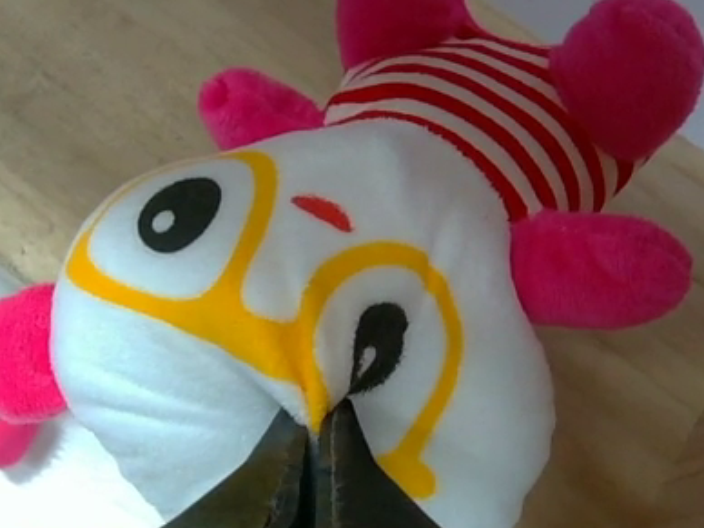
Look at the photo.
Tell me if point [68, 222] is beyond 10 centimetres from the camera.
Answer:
Yes.
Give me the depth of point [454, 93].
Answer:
About 18.1 centimetres.
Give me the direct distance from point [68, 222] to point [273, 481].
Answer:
About 15.3 centimetres.
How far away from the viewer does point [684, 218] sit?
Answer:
About 26.0 centimetres.
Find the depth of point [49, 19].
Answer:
About 25.7 centimetres.
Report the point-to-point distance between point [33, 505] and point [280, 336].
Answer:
About 31.9 centimetres.
